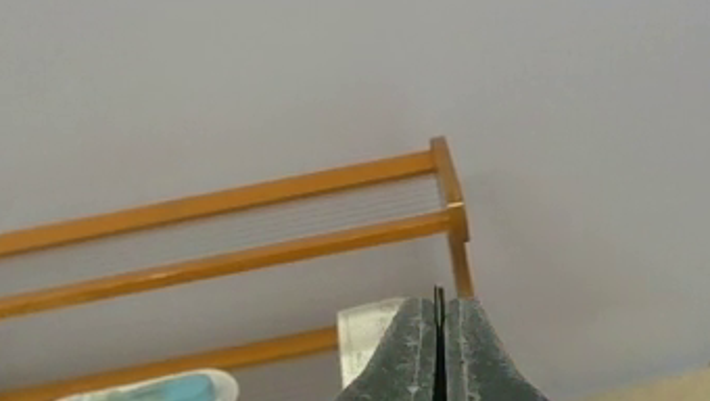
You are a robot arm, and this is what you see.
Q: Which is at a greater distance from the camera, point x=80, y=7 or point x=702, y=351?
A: point x=702, y=351
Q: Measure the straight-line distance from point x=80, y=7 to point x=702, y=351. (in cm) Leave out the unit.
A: 60.2
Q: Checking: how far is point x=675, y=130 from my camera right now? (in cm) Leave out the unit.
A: 70.6
